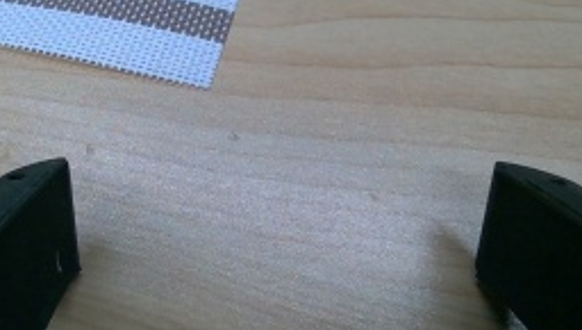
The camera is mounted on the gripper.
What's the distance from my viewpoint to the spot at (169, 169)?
11.0 cm
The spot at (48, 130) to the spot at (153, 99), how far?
2.6 cm
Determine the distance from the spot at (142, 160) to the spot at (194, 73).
2.7 cm
